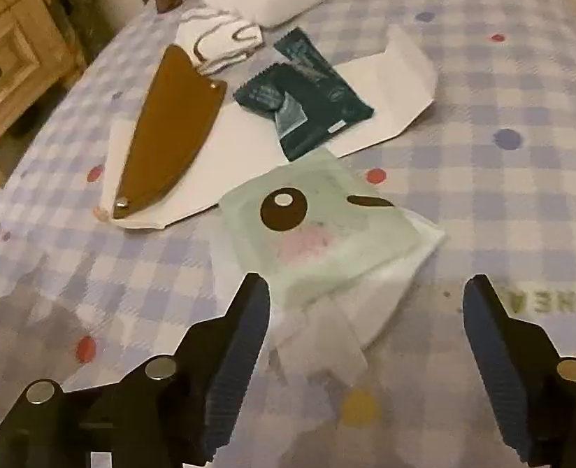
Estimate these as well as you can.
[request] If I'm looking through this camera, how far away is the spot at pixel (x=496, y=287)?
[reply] 15.9 cm.
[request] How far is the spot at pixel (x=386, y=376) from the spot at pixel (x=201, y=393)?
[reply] 9.5 cm.
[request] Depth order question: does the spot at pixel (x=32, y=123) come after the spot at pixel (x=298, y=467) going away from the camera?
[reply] Yes.
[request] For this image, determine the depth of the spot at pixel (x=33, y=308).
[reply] 22.9 cm.
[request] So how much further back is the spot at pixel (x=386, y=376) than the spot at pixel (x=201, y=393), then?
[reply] 7.6 cm.
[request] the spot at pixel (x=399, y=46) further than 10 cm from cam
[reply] Yes.
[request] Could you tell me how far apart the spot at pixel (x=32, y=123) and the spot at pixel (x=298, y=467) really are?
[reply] 151.1 cm.
